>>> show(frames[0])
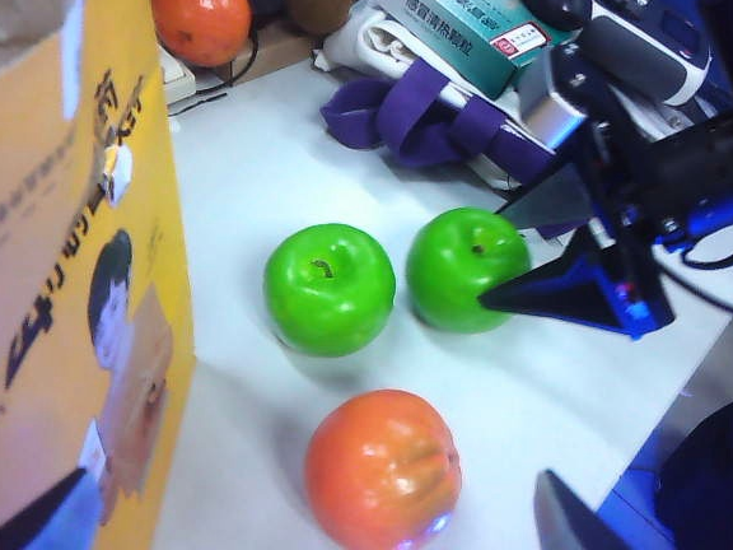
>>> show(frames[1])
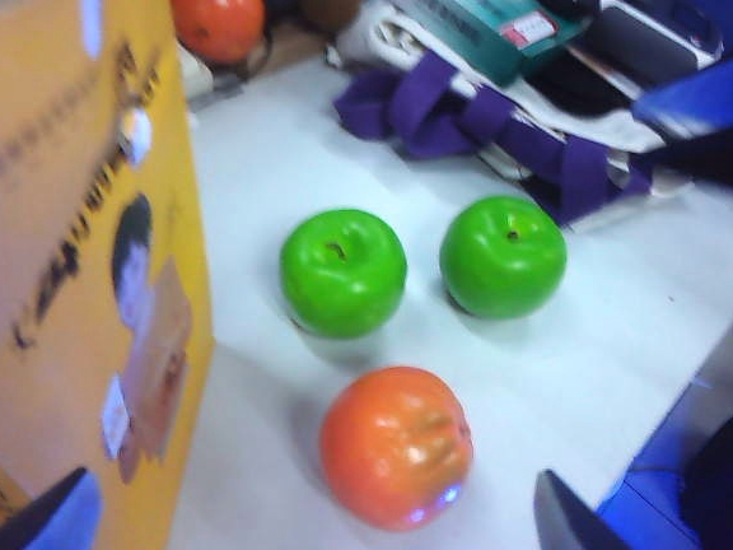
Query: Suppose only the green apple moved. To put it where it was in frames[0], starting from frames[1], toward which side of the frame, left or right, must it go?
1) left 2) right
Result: 1) left
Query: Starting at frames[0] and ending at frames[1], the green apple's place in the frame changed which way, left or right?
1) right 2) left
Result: 1) right
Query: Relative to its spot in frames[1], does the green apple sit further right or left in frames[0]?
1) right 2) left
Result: 2) left
